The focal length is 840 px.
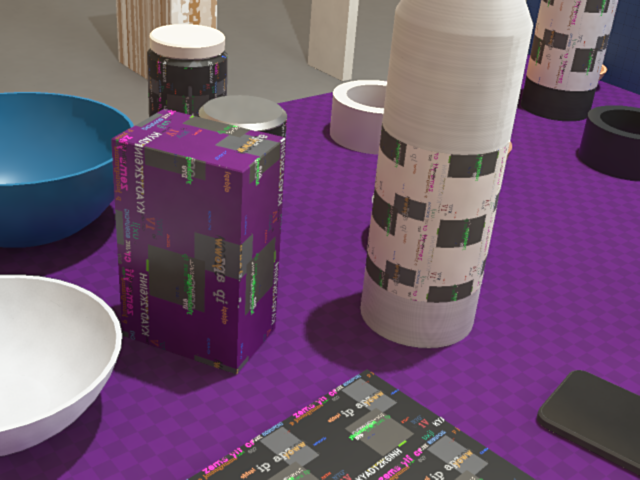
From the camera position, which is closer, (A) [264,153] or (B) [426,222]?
(A) [264,153]

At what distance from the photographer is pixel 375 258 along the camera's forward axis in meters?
0.61

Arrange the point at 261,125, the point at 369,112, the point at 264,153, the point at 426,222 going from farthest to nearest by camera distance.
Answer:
the point at 369,112
the point at 261,125
the point at 426,222
the point at 264,153

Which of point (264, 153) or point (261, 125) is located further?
point (261, 125)

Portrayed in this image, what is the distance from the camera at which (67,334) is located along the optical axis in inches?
22.10

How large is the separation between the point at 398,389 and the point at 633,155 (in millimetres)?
464

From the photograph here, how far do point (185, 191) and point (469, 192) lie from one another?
0.610 ft

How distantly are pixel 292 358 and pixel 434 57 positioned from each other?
230 millimetres

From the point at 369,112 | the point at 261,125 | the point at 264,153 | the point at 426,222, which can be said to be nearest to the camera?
the point at 264,153

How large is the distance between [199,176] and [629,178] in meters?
0.56

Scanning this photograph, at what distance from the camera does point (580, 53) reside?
1003 millimetres

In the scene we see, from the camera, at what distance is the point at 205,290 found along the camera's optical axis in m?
0.55

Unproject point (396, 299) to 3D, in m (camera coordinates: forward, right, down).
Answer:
(0.604, 0.055, 0.043)

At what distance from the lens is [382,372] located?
0.59 m

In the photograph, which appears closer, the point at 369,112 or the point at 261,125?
the point at 261,125

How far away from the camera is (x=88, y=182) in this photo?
64.5 centimetres

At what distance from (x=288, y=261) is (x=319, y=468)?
0.812 ft

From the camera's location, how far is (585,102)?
3.417 feet

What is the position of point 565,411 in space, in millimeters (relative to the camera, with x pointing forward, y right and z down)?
(553, 162, 113)

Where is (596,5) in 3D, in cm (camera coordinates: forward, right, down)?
(97.5, 32.1, -27.3)

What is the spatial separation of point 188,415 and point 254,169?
163 millimetres

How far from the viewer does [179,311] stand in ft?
1.86

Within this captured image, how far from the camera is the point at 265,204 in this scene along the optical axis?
0.54 metres
